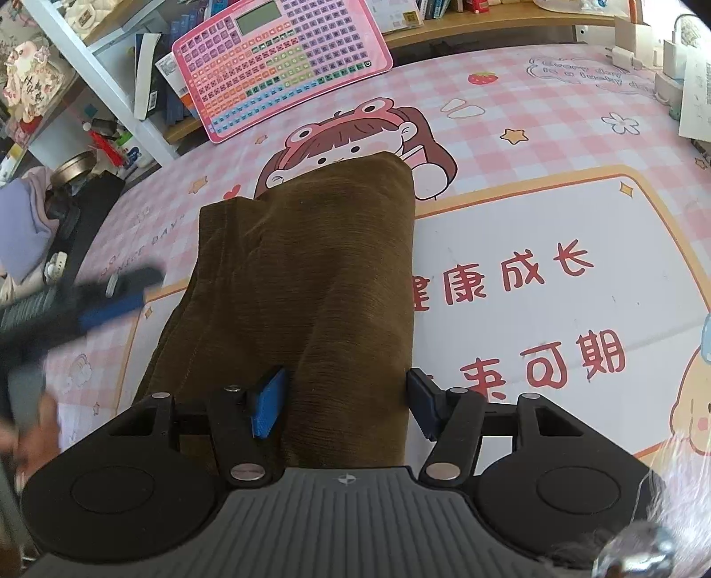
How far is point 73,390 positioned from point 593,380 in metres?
0.523

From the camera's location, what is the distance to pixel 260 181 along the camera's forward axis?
0.349 m

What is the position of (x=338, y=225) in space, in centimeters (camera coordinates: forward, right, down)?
(15.1, -0.2, -3.3)

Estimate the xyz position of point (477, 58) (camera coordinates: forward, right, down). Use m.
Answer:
(0.340, 0.182, -0.323)

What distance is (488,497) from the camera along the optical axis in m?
0.047

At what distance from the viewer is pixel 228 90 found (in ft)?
1.389

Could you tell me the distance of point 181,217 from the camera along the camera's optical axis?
392 mm

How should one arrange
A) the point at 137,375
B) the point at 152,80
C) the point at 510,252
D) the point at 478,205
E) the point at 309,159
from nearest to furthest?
1. the point at 510,252
2. the point at 478,205
3. the point at 137,375
4. the point at 309,159
5. the point at 152,80

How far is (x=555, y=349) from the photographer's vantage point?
0.150 metres

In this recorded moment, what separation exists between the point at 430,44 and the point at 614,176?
0.371 metres

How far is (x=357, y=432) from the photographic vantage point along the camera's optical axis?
105 millimetres

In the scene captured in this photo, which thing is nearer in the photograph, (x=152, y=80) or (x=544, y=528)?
(x=544, y=528)

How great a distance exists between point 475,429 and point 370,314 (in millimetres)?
61

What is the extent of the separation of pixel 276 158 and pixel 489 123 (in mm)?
240

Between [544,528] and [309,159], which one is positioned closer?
[544,528]

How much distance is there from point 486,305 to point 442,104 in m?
0.244

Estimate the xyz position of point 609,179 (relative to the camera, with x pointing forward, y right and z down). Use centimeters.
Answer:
(18.1, 20.3, -8.9)

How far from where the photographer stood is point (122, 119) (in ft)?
1.485

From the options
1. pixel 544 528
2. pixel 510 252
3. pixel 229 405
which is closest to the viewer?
pixel 544 528

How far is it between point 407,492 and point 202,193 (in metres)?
0.437

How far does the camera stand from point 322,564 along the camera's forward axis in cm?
3.5

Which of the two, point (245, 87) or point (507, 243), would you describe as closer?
point (507, 243)

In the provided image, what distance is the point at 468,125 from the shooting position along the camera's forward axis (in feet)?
0.882
